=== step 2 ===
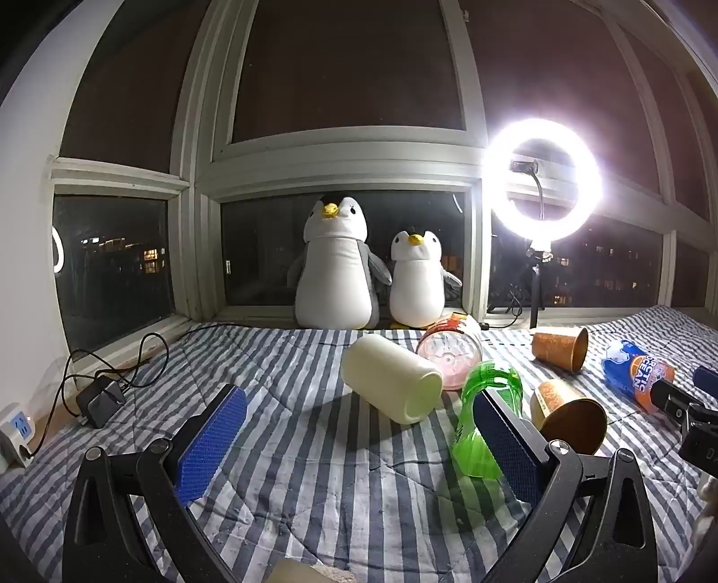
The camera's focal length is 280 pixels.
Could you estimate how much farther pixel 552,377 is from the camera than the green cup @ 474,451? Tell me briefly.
148mm behind.
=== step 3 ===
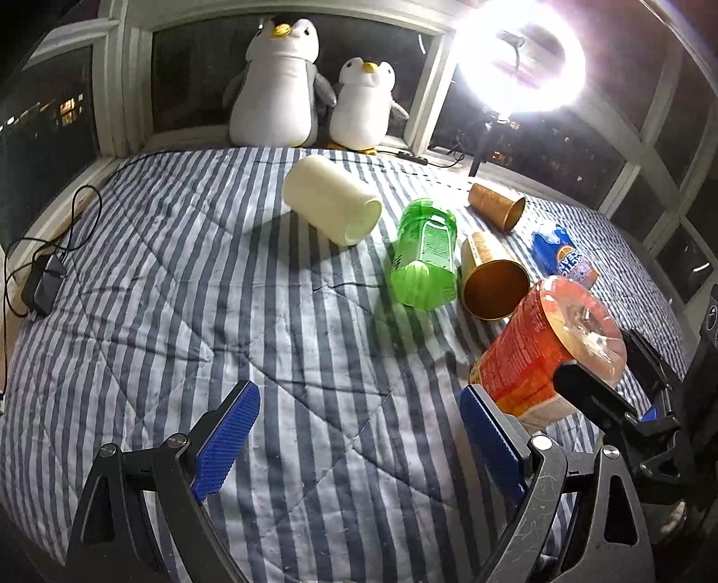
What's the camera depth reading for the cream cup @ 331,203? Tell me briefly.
It's roughly 265mm from the lens.
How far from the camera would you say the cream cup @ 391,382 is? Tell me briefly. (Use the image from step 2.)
Around 267mm.
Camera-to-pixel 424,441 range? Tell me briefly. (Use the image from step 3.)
Maybe 187mm.
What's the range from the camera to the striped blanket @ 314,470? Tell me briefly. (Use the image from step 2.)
208mm.
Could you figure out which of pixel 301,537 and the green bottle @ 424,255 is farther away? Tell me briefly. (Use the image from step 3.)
It's the green bottle @ 424,255.
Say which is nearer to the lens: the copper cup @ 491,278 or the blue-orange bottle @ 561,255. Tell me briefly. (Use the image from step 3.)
Should be the copper cup.
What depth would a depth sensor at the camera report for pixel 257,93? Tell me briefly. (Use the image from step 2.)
Estimated at 558mm.
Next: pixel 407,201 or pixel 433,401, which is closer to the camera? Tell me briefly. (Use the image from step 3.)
That's pixel 433,401.
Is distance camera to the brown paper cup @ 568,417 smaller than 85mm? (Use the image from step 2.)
no
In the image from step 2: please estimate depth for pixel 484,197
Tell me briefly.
That's 562mm.
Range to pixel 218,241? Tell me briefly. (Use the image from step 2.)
Depth: 689mm.
